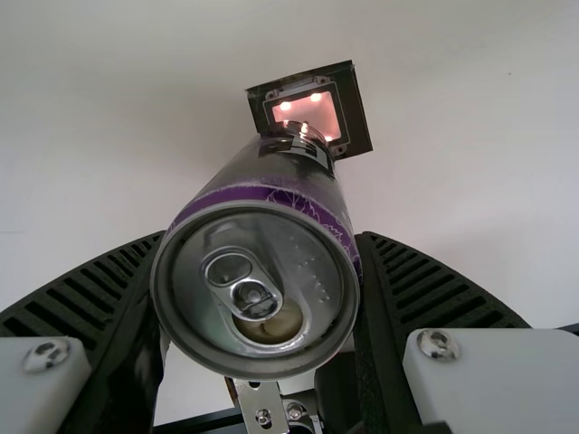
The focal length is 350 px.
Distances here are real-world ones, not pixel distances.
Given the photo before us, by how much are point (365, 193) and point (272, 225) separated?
15.6 centimetres

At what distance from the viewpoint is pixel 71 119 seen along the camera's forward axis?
231 mm

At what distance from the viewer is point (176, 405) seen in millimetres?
275

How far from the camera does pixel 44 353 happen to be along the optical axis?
6.6 centimetres

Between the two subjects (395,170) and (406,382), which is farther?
(395,170)

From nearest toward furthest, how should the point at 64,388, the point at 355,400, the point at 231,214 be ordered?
the point at 64,388, the point at 231,214, the point at 355,400

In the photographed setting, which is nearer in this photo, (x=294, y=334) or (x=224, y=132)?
(x=294, y=334)

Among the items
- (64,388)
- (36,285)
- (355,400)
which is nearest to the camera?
(64,388)

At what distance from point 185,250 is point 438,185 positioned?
0.627 feet

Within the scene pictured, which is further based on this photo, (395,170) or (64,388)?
(395,170)

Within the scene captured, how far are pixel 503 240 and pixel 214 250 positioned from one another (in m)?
0.225

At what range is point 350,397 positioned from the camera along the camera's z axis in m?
0.226

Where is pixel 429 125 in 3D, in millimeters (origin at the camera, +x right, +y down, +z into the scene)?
(90, -55, 226)

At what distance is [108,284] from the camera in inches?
3.64

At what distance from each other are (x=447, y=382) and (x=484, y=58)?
22.0 cm

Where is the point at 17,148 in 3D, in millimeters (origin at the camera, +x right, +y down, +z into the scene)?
(-184, -42, 236)

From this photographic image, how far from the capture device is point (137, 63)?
8.76 inches

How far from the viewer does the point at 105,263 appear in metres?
0.099

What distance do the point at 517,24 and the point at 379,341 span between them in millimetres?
229

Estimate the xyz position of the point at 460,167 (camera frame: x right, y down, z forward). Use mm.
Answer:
(112, -29, 231)

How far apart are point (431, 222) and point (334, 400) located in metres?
0.135

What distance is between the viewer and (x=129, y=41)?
0.220 meters

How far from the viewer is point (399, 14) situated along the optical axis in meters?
0.213
